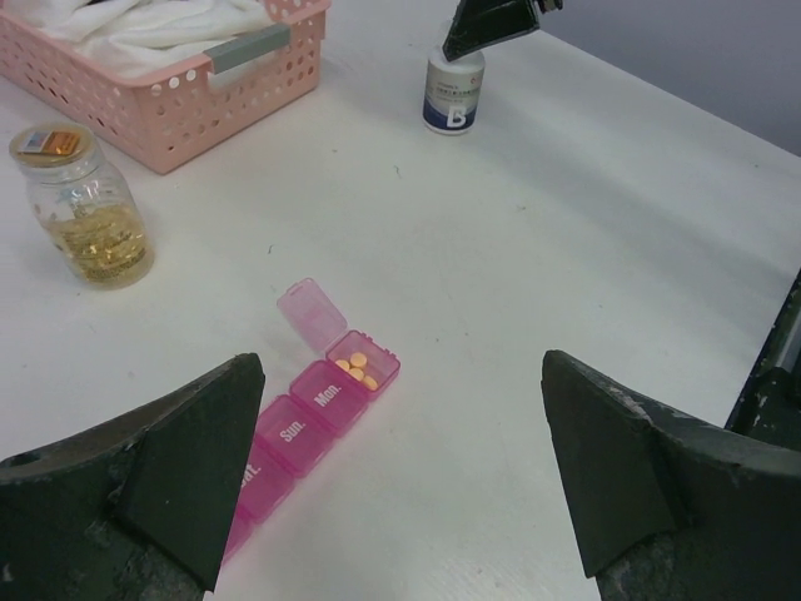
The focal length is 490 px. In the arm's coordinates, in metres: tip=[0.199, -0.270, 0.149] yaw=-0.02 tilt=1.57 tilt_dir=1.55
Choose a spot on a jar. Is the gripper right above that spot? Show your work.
Jar: at (86, 219)
Where the gripper would land: (371, 502)
Offset right in the image ≈ -0.169 m
Offset up in the image ≈ 0.126 m
Image right, in the arm's axes = (cos(yaw), sin(yaw)) = (cos(-0.02), sin(-0.02)) = (1.000, -0.020)
Image up, in the arm's axes = (-sin(yaw), cos(yaw)) = (0.020, 1.000)
Move = offset right × image right + offset up × image up = -0.169 × (1.000, -0.020) + 0.126 × (0.020, 1.000) = (-0.166, 0.129) m
Goal = tip + move = (0.199, -0.270) + (-0.166, 0.129) = (0.033, -0.141) m
Distance to move = √((-0.166)² + 0.129²) = 0.210 m
Lined up (within 0.02 m)? 0.210 ≥ 0.02, so no
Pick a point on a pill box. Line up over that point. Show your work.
Pill box: at (301, 420)
Where the gripper would land: (371, 502)
Offset right in the image ≈ -0.040 m
Offset up in the image ≈ 0.033 m
Image right, in the arm's axes = (cos(yaw), sin(yaw)) = (cos(-0.02), sin(-0.02)) = (1.000, -0.020)
Image up, in the arm's axes = (-sin(yaw), cos(yaw)) = (0.020, 1.000)
Move = offset right × image right + offset up × image up = -0.040 × (1.000, -0.020) + 0.033 × (0.020, 1.000) = (-0.039, 0.034) m
Goal = tip + move = (0.199, -0.270) + (-0.039, 0.034) = (0.160, -0.236) m
Distance to move = √((-0.039)² + 0.034²) = 0.052 m
Lined up before moving (within 0.02 m)? 0.052 ≥ 0.02, so no
